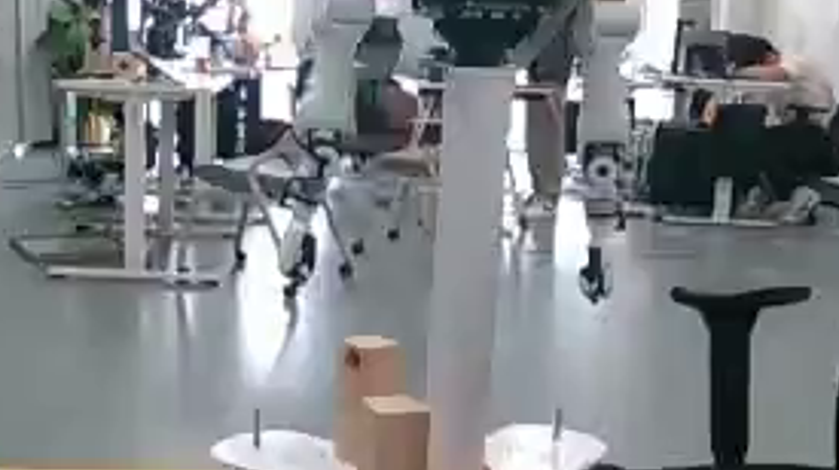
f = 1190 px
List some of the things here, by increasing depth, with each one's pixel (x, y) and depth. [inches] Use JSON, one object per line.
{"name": "wooden block", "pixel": [373, 364], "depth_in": 88.0}
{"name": "white desk", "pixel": [199, 90], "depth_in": 176.6}
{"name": "white desk", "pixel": [681, 86], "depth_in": 258.2}

